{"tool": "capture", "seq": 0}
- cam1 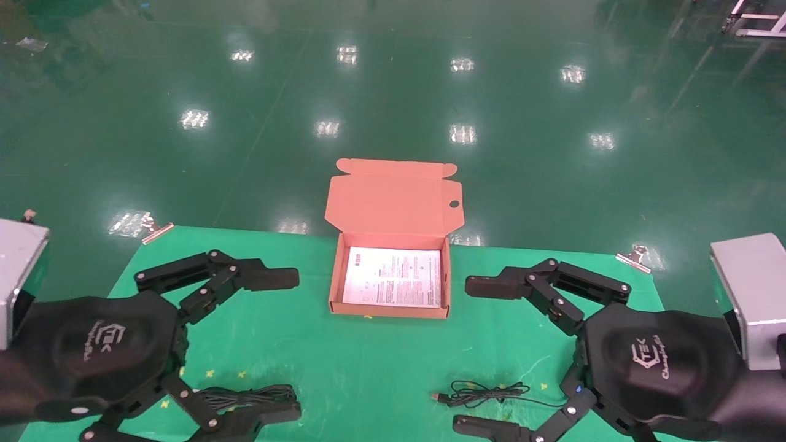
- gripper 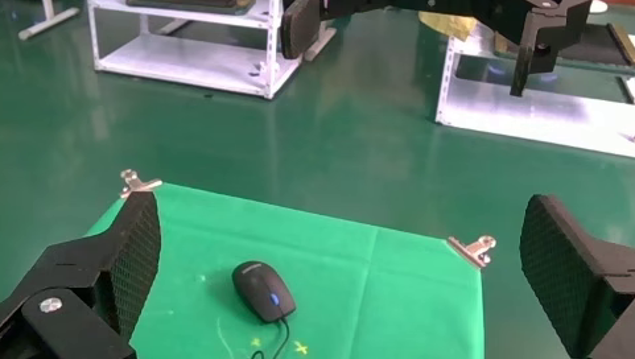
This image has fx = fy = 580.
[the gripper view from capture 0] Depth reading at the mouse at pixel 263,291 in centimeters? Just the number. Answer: 78.1
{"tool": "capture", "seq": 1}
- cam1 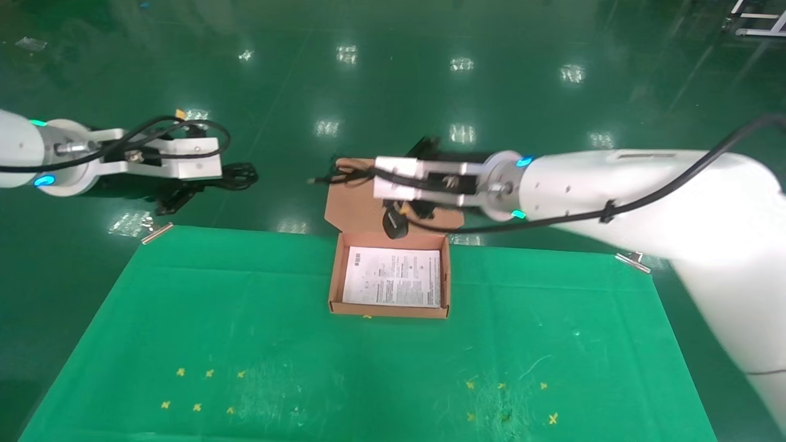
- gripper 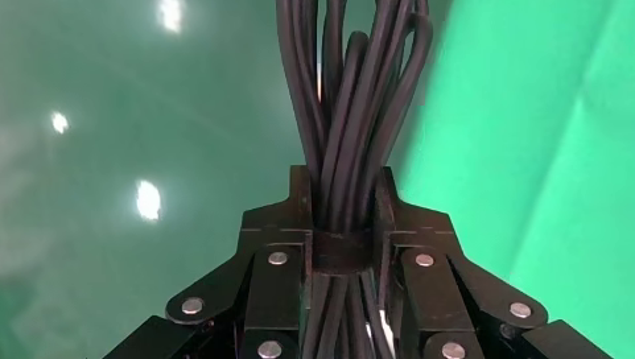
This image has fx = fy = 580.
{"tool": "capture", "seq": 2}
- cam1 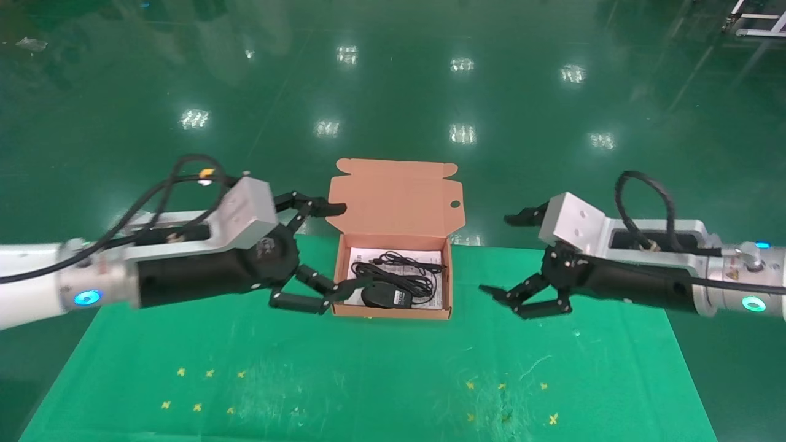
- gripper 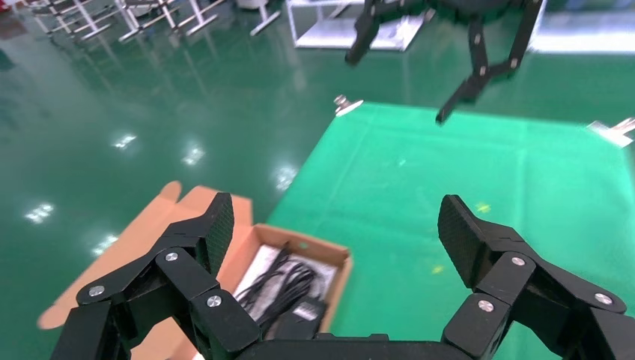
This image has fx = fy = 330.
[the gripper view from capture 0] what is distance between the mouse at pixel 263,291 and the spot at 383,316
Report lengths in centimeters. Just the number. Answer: 17.0
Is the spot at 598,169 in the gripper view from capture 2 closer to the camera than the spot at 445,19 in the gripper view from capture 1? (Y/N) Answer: N
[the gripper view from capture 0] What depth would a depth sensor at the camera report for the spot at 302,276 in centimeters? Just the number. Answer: 85.6
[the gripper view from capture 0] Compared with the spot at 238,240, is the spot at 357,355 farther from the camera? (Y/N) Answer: N
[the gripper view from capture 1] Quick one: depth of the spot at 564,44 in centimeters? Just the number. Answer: 42.1
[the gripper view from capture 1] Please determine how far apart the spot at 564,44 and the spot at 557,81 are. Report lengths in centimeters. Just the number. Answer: 2.7
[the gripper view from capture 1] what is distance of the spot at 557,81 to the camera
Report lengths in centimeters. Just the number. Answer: 42.9
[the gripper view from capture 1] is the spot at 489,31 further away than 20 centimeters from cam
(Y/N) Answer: Y
